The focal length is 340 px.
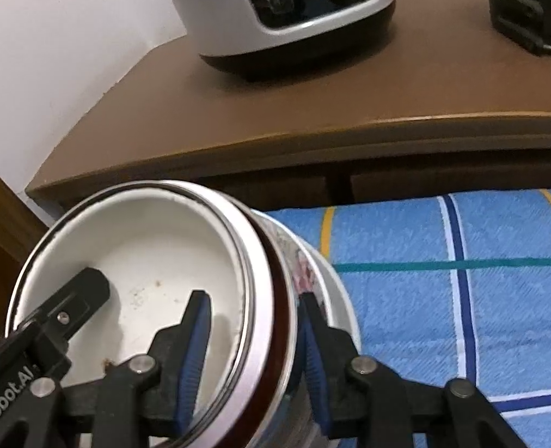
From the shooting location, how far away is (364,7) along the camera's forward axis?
21.6cm

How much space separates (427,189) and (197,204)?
0.581 ft

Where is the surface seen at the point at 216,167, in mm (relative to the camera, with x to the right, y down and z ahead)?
(-45, -43, 249)

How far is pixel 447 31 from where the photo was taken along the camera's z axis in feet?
0.83

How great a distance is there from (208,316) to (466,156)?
0.20 meters

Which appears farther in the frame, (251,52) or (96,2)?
(96,2)

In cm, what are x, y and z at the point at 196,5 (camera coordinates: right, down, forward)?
(-6.0, -17.7, 22.4)

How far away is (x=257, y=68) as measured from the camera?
26.5 centimetres

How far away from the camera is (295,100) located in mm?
243

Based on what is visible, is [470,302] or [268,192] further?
[268,192]

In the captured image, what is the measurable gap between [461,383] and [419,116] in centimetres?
16.5

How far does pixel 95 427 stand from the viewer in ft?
0.17

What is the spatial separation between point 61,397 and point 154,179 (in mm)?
233

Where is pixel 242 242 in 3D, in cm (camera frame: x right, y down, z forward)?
(-1.0, 0.5, 9.9)

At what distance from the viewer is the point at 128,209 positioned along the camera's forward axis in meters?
0.13

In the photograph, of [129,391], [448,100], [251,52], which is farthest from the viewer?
[251,52]

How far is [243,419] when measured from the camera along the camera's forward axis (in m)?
0.07

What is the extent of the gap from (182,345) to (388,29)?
33.6cm

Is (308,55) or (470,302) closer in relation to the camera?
(470,302)

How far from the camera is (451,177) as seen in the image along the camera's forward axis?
8.33 inches

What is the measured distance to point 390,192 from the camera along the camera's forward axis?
235 millimetres

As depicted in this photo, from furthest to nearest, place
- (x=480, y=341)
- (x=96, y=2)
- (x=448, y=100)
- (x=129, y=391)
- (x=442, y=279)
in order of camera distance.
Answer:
(x=96, y=2) → (x=448, y=100) → (x=442, y=279) → (x=480, y=341) → (x=129, y=391)

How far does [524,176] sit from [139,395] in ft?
0.84
